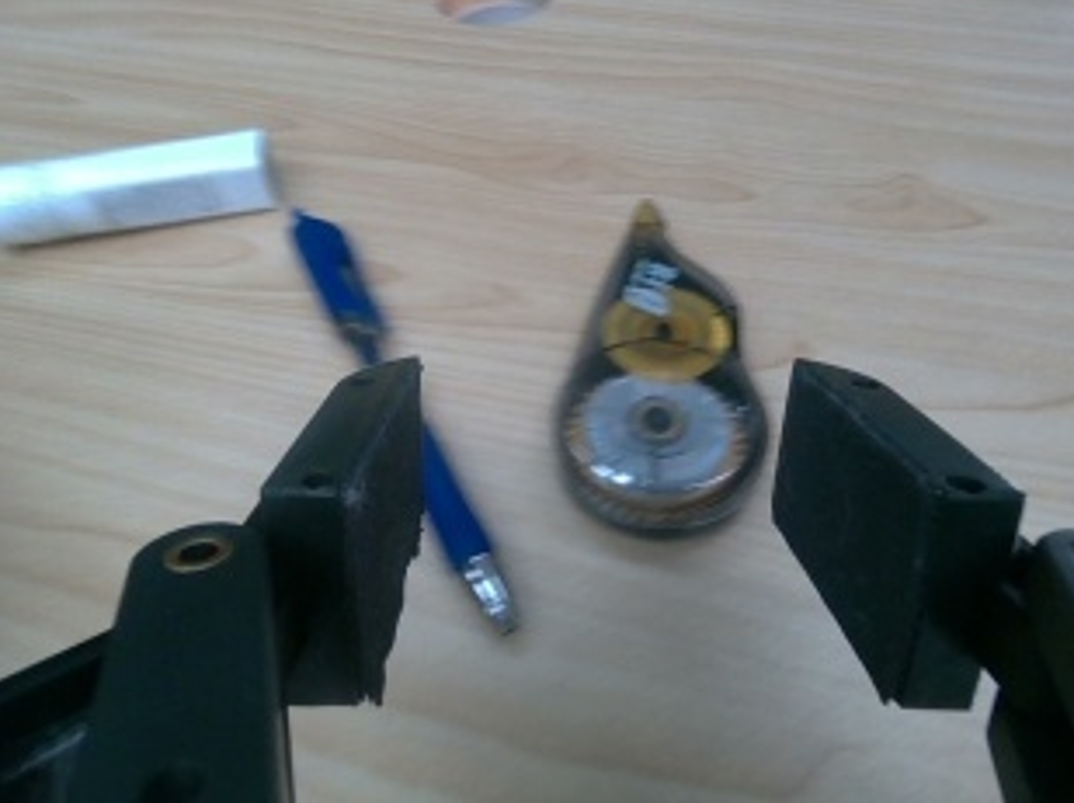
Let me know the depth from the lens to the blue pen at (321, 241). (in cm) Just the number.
22
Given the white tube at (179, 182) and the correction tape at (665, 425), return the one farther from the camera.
white tube
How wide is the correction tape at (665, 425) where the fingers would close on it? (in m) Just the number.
0.05
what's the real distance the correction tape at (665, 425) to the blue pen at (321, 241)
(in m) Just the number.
0.12
